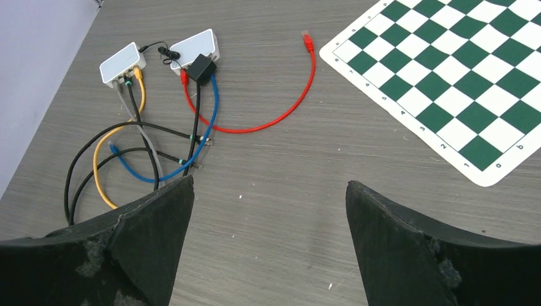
Would you say the surface at 290,104 lies more than 40 inches from where the camera is? -> No.
Let me know whether the surface at 473,217 is farther from the camera than 24 inches. -> No.
What's the distance to the surface at 305,289 from the camera position (inches)? Tell me briefly. -> Approximately 14.7 inches.
What is the depth value of the surface at 281,101 (inches)? Tell me briefly. -> Roughly 19.2 inches from the viewpoint.
